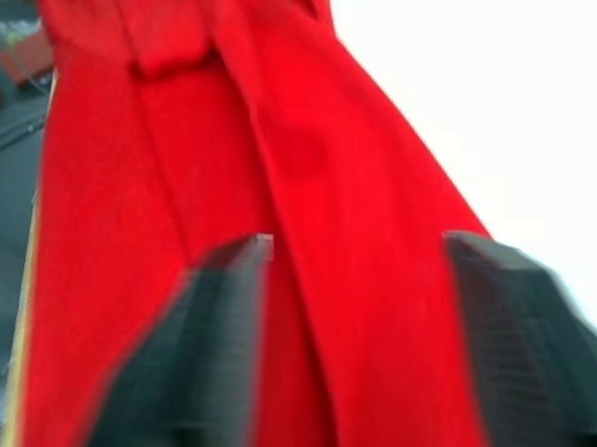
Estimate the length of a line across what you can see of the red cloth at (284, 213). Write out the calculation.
True size ≈ 17.2 cm
Edge pixels: (39, 213), (472, 213)
Size in pixels = 472 − 39 = 433 px
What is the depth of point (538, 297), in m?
0.071
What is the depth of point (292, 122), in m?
0.247
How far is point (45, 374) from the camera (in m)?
0.159
